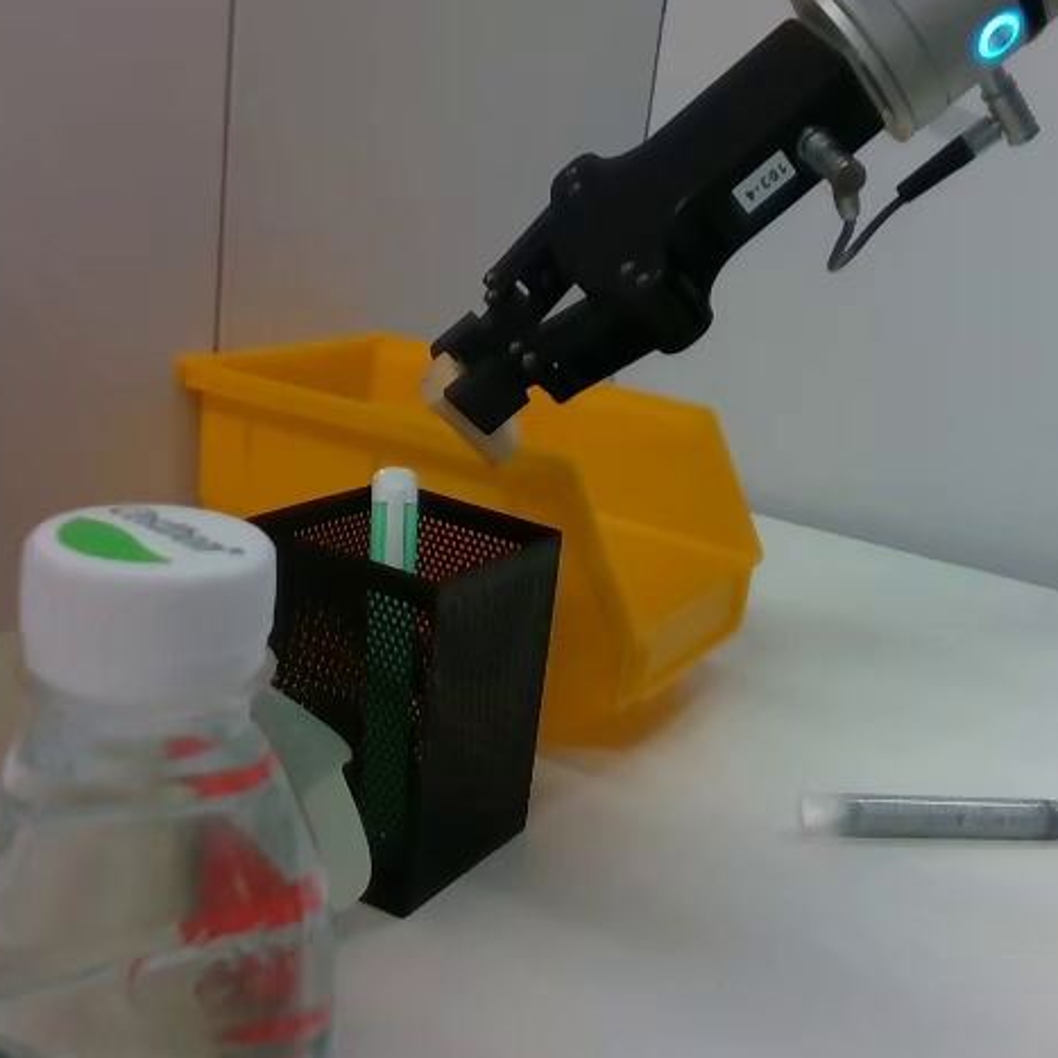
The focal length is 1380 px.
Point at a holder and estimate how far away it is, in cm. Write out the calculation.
Location: (420, 728)
Edges: (403, 508), (453, 879)
Span in the image = sqrt((453 - 403)**2 + (879 - 508)**2) = 374 px
Real span ~ 11.8 cm
Distance from the camera = focal length * real span / span in the image = 1380 * 11.8 / 374 = 43.5 cm
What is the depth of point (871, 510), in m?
0.920
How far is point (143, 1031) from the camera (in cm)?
18.9
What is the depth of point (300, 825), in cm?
20.7
